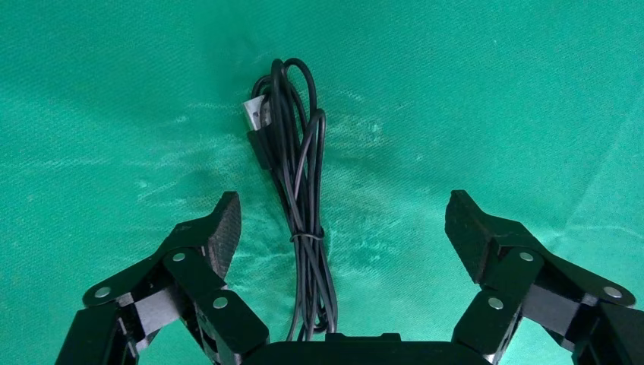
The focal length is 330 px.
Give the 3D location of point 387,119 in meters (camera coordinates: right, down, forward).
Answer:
(0.030, -0.032, 0.158)

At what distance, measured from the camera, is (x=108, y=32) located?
12.6 cm

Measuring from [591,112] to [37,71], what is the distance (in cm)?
26.2

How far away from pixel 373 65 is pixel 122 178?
122mm

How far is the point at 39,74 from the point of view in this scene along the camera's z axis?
0.126 m

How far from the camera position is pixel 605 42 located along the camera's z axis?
169mm

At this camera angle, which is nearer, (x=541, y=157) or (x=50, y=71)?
(x=50, y=71)

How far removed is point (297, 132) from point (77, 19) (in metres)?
0.092

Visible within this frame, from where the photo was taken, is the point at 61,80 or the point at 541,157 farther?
the point at 541,157

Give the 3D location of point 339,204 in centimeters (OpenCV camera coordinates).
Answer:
(0.8, 0.9, 16.7)

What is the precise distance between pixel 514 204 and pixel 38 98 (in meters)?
0.234

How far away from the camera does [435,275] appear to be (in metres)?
0.194

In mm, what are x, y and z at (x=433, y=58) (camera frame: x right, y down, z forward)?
(51, -60, 153)

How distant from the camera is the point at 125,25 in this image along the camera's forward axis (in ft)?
0.415

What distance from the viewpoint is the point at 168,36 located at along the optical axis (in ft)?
0.428

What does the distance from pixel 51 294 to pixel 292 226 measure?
0.117 m

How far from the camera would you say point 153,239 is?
0.507 ft

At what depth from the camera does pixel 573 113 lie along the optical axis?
0.586 ft

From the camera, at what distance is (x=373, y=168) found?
6.48 inches

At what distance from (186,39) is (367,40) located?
76 mm
